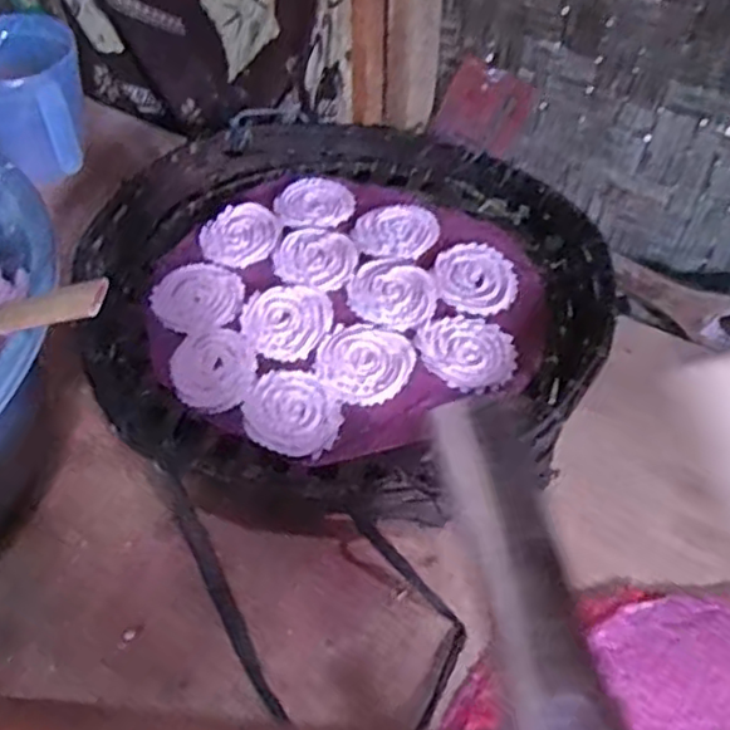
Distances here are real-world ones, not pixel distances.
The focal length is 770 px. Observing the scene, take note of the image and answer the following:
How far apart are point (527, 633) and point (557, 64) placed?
68.4cm

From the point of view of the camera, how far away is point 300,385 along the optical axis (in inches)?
23.53

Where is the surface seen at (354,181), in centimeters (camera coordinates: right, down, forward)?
(-1.1, -19.0, 78.4)

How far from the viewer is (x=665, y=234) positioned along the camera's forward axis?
84.0cm

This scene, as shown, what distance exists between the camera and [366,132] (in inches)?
31.67

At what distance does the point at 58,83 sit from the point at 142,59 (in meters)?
0.17

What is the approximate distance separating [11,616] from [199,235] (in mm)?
361

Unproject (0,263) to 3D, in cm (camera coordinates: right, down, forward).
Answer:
(-31.1, -8.7, 62.7)

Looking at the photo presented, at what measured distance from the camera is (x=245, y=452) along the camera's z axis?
578 millimetres

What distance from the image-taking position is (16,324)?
46.3 centimetres

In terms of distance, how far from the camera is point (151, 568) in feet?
1.83

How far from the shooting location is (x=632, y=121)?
0.78 metres

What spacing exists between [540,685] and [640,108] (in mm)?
680

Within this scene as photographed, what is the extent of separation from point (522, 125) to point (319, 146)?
0.22 meters

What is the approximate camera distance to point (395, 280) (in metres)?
0.67

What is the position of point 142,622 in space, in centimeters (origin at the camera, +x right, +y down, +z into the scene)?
(-15.5, 17.7, 53.8)

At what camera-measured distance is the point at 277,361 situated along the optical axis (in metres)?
0.62

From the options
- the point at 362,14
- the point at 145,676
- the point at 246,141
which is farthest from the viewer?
the point at 246,141

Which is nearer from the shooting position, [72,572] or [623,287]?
[72,572]

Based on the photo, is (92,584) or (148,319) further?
(148,319)

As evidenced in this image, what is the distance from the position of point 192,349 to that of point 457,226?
276 millimetres

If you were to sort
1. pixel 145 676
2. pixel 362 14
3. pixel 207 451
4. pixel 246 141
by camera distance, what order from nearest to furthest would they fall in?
pixel 145 676 → pixel 207 451 → pixel 362 14 → pixel 246 141

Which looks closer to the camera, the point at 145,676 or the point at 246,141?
the point at 145,676
